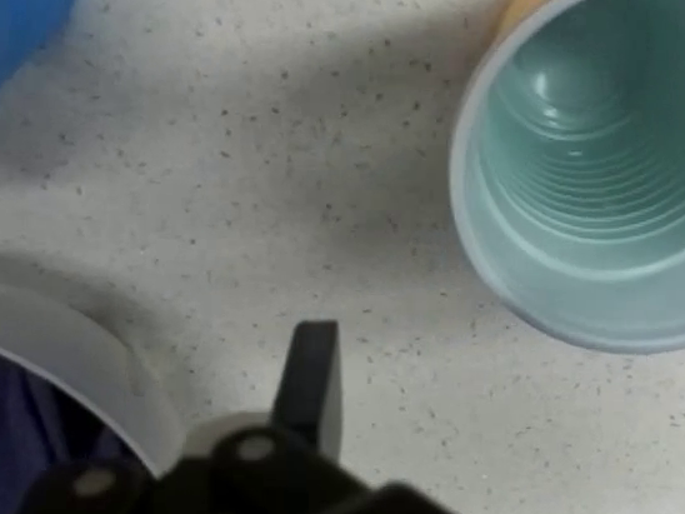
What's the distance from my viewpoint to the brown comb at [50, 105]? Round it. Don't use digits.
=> No brown comb in view
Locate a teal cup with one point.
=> [670, 174]
